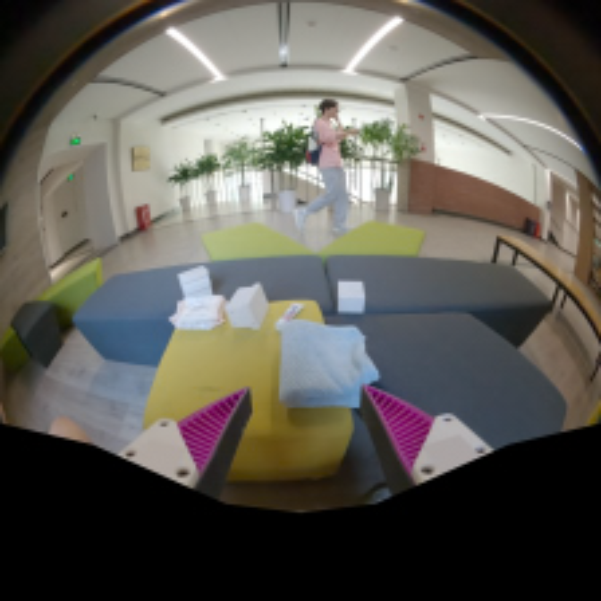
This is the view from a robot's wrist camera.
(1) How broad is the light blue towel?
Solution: 17.4 centimeters
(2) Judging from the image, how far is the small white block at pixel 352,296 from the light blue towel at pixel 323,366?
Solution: 31.0 centimeters
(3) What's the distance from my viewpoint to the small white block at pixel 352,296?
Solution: 69.7 centimeters
